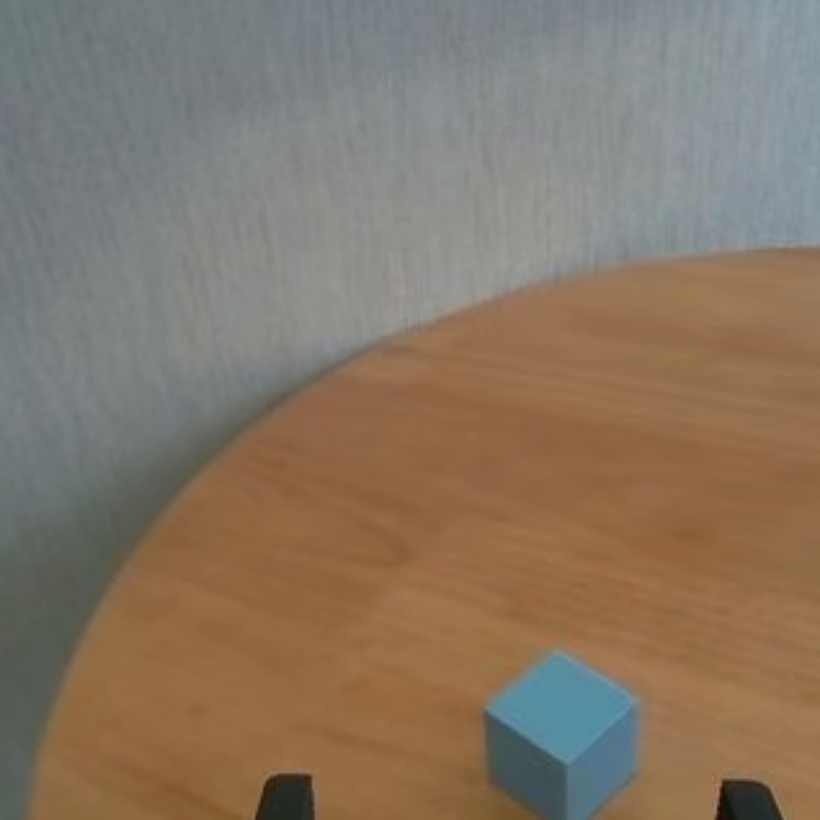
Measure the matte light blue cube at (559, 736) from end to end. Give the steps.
True span ≈ 4.4 cm
Endpoints: (500, 693), (625, 784)
Apparent span = √((625 − 500)² + (784 − 693)²) = 155 px
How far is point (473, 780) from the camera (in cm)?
28.9
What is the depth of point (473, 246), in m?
0.510
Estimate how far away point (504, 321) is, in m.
0.511
